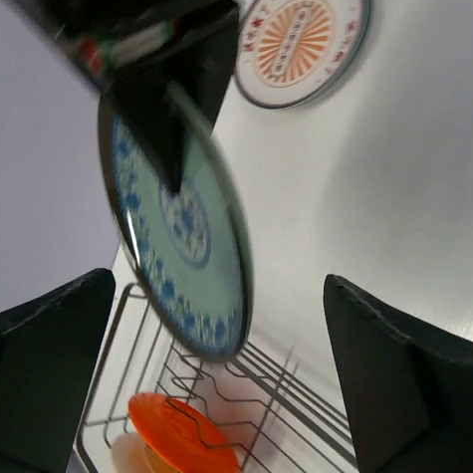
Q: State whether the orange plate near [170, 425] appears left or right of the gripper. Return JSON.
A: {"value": "left"}
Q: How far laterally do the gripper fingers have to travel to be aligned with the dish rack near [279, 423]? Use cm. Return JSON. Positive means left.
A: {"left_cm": -5.9}
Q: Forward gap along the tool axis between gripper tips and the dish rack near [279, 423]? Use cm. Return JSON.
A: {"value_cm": 3.5}
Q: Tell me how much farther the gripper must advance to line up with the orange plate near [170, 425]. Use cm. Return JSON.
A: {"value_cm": 2.5}
